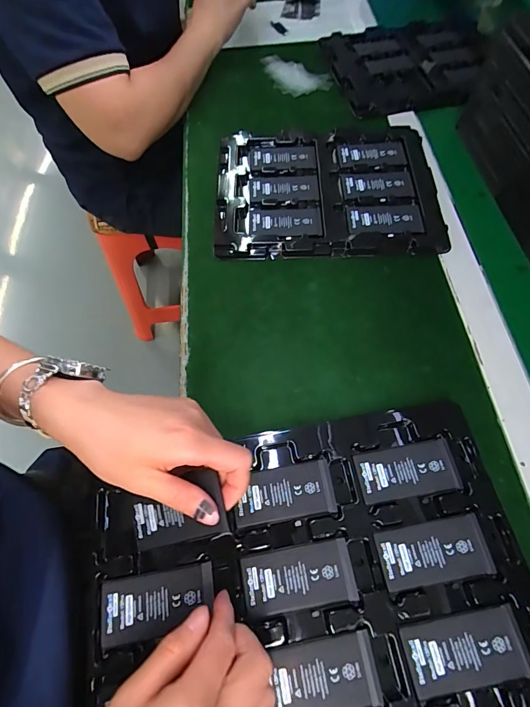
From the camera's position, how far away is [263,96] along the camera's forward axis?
0.560 metres

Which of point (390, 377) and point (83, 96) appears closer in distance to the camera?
point (390, 377)

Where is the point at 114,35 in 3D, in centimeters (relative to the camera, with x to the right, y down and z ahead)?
(-17.5, -36.9, 43.0)

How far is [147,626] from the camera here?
0.907 ft

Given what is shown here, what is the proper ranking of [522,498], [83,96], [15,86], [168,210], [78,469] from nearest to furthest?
[522,498] → [78,469] → [83,96] → [15,86] → [168,210]

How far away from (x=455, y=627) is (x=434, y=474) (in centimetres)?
10.7

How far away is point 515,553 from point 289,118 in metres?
0.583

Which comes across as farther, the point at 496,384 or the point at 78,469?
the point at 78,469

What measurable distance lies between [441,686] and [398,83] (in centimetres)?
72.6

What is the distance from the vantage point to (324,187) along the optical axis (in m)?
0.480

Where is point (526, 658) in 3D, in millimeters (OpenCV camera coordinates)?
(184, 215, 260)

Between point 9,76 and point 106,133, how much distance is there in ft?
0.644

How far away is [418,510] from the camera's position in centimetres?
30.5

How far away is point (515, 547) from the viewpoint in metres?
0.286

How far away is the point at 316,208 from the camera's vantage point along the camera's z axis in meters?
0.465

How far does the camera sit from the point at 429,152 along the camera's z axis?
0.497 meters

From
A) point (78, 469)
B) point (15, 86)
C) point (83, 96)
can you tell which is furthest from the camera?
point (15, 86)

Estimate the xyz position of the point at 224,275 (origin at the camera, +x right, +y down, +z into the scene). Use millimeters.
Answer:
(-47, -89, 426)

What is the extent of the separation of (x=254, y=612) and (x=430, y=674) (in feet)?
0.424

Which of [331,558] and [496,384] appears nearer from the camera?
[331,558]

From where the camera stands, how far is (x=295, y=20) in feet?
2.302

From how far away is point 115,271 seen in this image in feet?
3.374

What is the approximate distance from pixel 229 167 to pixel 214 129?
0.265ft
